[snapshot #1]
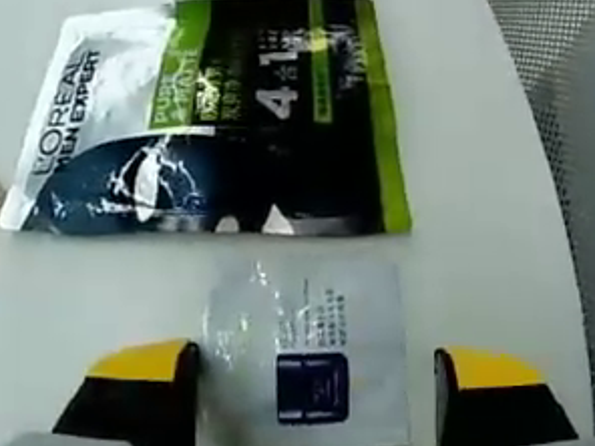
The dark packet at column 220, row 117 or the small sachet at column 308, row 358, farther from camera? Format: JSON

{"value": "dark packet"}

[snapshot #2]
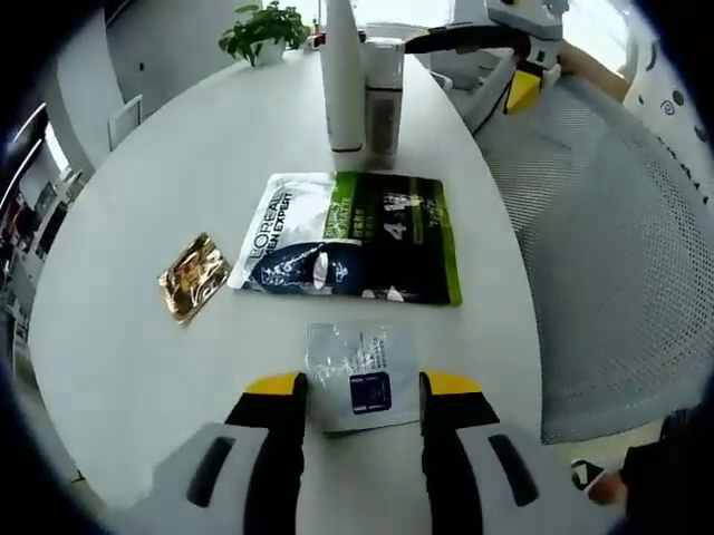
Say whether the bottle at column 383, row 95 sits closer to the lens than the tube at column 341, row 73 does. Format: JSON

{"value": false}

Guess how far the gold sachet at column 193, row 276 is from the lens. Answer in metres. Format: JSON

{"value_m": 0.153}

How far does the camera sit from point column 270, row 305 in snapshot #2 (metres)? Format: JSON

{"value_m": 0.143}

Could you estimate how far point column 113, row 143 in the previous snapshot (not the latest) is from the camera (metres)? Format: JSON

{"value_m": 0.155}

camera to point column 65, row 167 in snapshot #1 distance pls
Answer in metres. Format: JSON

{"value_m": 0.153}

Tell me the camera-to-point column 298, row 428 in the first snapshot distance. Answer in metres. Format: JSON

{"value_m": 0.120}

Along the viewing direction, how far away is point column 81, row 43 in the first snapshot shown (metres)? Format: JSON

{"value_m": 0.180}

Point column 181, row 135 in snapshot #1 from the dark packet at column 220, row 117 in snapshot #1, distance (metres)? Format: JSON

{"value_m": 0.016}

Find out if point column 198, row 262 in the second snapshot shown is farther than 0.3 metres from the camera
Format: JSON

{"value": false}

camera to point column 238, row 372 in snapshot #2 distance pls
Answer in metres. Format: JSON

{"value_m": 0.120}

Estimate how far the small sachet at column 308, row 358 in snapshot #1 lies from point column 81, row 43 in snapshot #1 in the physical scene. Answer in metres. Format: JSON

{"value_m": 0.179}

